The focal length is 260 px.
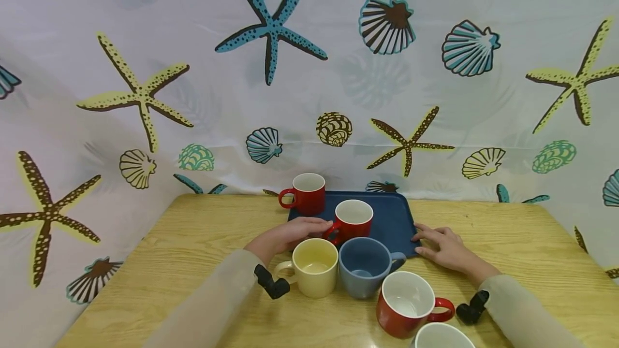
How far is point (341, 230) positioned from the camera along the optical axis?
546 mm

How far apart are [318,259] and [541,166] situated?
577 millimetres

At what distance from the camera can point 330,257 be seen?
0.489 meters

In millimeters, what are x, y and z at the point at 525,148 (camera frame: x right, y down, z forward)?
(449, -61, 580)

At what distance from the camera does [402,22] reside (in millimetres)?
430

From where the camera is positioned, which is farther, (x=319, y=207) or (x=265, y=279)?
(x=319, y=207)

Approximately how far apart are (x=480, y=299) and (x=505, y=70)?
0.446 meters

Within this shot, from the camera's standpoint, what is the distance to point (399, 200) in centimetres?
68.6

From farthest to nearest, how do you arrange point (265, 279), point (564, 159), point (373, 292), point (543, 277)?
1. point (564, 159)
2. point (543, 277)
3. point (373, 292)
4. point (265, 279)

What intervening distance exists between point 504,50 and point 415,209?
421mm

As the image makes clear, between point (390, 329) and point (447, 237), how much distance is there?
0.725 ft

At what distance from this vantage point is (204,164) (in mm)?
629

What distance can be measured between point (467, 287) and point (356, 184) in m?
0.351

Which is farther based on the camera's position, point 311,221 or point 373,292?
point 311,221

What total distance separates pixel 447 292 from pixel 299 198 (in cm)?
37.6

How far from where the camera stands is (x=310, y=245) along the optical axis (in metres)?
0.465

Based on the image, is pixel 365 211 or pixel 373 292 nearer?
pixel 373 292

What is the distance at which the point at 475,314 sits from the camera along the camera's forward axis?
16.81 inches

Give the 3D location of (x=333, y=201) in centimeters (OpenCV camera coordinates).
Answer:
(1.8, 8.7, 70.4)

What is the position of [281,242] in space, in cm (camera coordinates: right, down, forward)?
(-8.1, 13.7, 45.4)

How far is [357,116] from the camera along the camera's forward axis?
0.553 metres

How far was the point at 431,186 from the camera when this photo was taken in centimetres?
69.3

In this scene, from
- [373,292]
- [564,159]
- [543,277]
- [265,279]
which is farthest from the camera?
[564,159]
